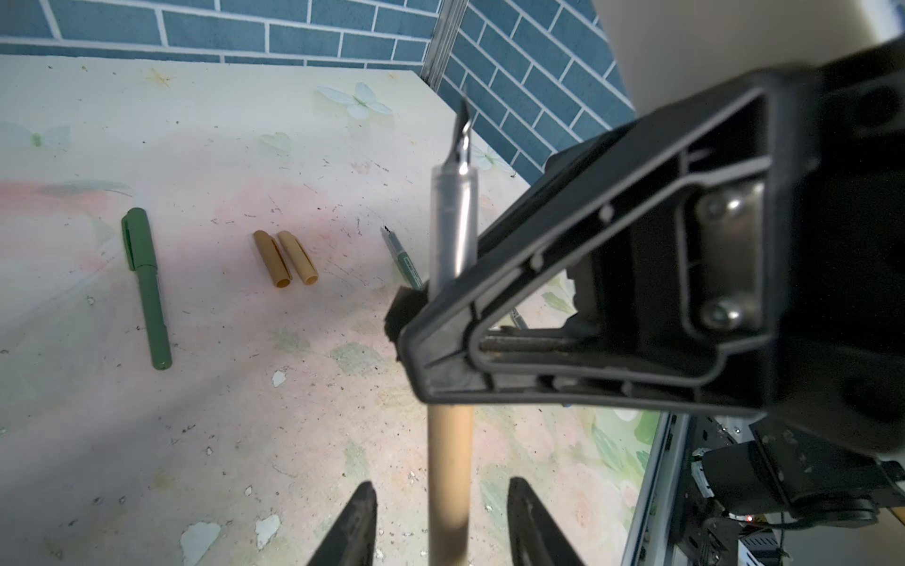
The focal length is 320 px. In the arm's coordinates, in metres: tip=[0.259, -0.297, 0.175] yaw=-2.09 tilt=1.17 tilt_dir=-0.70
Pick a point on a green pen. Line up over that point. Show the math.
Green pen: at (136, 228)
Where the gripper would land: (337, 542)
Gap right in the picture ≈ -0.201 m
Gap up in the picture ≈ 0.194 m
Picture right, in the arm's axes = (cos(yaw), sin(yaw)) = (cos(-2.09), sin(-2.09)) = (-0.496, -0.868)
Picture up, in the arm's axes = (-sin(yaw), cos(yaw)) = (0.868, -0.496)
Move = gap right × picture right + gap up × picture up = -0.201 × (-0.496, -0.868) + 0.194 × (0.868, -0.496) = (0.268, 0.078) m
Goal = tip + move = (0.259, -0.297) + (0.268, 0.078) = (0.527, -0.219) m
Length of the move = √(0.268² + 0.078²) = 0.279 m
Lined up before moving (within 0.02 m)? 0.279 ≥ 0.02, so no
